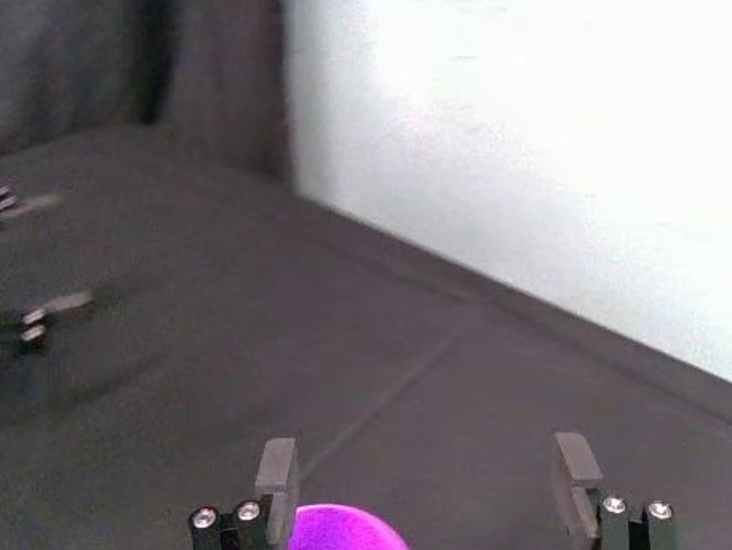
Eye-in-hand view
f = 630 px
**Question:** Along the viewing direction, how far away is point (387,363)? Reply in plain English.
**Answer:** Relative to the camera, point (387,363) sits at a depth of 44.1 centimetres.

**Question:** In this picture, how far from the camera is point (306,200)? Reply in plain English.
**Answer:** Point (306,200) has a depth from the camera of 64.0 centimetres.

**Question:** Tell me how far into the scene point (314,542) sits, measured from the camera. Reply in plain English.
**Answer:** The depth of point (314,542) is 25.0 centimetres.

